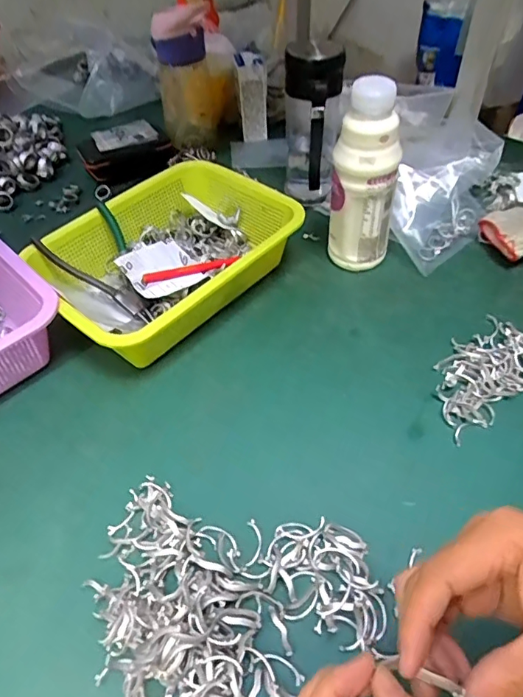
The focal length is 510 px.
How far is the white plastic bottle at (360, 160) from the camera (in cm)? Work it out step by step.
Edges: (380, 75), (350, 271)
Real size ≈ 20.9 cm
Size in the image = √((380 - 350)² + (271 - 75)²) = 198 px
Distance from the camera = focal length × real size / size in the image = 510 × 20.9 / 198 = 53.8 cm
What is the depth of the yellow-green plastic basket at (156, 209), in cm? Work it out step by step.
Edges: (69, 323), (271, 187)
Real size ≈ 26.8 cm
Size in the image = √((271 - 69)² + (323 - 187)²) = 244 px
Distance from the camera = focal length × real size / size in the image = 510 × 26.8 / 244 = 56.0 cm
